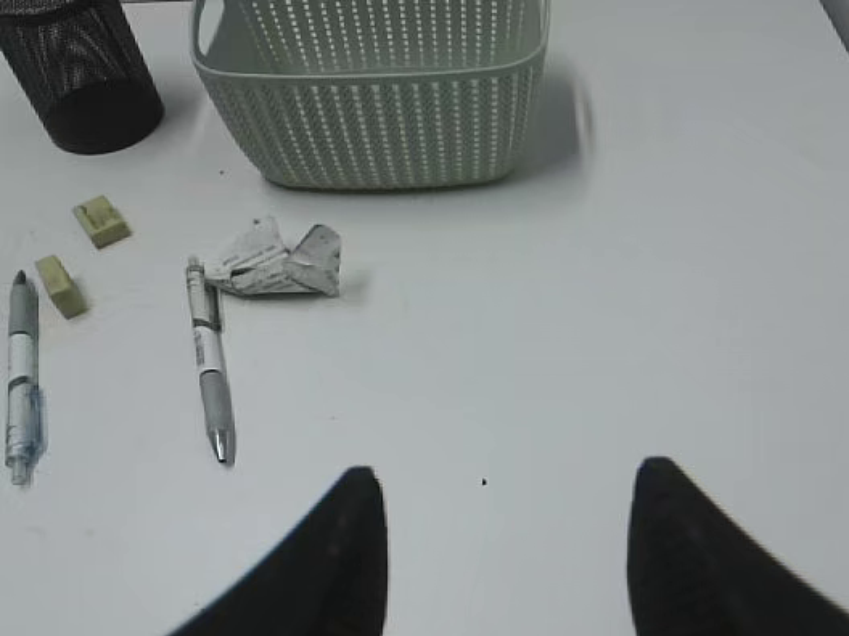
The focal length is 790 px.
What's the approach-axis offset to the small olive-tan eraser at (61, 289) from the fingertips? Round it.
The approach depth from the fingertips to the small olive-tan eraser at (61, 289) is about 31cm.
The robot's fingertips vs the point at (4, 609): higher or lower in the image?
The robot's fingertips are higher in the image.
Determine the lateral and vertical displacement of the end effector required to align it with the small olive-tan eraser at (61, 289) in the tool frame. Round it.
In gripper coordinates, pointing the fingers straight at the small olive-tan eraser at (61, 289) calls for a shift of 24cm left and 7cm down.
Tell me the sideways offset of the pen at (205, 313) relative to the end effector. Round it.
To line the gripper up with the pen at (205, 313), it needs to move 16cm left.
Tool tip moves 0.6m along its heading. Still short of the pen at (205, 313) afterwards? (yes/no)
No.
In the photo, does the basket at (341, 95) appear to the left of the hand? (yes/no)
Yes.
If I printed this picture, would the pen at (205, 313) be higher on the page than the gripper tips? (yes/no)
Yes.
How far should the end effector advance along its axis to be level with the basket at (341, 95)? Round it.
Measured along the approach axis, the fingertips are short of the basket at (341, 95) by 36cm.
